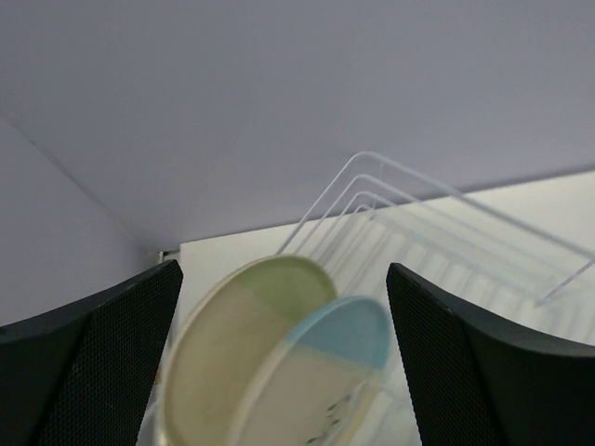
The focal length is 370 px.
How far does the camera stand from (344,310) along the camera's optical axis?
29.1 centimetres

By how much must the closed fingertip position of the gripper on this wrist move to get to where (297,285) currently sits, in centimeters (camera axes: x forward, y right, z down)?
(20.1, 0.7, 4.0)

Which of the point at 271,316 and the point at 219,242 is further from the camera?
the point at 219,242

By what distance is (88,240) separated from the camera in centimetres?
41.5

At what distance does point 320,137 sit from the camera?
1.324 ft

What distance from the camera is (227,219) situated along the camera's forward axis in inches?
20.17

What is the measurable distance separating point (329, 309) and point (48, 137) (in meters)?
0.313

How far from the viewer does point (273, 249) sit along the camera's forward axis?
20.42 inches

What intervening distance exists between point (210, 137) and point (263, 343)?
21.4cm

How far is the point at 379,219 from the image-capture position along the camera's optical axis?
0.523 m

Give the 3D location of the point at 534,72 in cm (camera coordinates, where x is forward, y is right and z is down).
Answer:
(36.1, 23.9, -15.3)

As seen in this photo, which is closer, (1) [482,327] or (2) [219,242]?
(1) [482,327]

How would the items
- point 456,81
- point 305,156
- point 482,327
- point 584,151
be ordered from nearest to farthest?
point 482,327 < point 456,81 < point 305,156 < point 584,151

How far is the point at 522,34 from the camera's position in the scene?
1.057 feet

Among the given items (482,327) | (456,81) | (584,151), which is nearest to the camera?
(482,327)

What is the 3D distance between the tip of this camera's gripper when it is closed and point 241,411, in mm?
146

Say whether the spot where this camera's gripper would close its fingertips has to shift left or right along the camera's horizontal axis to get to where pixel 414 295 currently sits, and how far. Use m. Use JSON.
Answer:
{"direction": "right", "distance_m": 0.044}

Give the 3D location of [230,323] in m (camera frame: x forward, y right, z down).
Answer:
(0.307, -0.056, 0.083)

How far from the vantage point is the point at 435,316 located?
99 millimetres

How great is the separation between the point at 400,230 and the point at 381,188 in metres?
0.066

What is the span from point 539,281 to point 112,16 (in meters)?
0.531

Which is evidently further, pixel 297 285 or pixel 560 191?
pixel 560 191

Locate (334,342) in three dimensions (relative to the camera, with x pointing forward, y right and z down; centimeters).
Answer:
(29.9, 3.1, 9.6)

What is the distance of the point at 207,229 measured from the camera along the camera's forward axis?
0.525 m

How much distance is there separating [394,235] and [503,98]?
0.212 m

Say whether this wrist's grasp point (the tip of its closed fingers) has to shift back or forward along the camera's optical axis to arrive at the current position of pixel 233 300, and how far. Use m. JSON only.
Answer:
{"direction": "forward", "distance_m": 0.154}

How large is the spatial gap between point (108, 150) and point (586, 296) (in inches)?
22.69
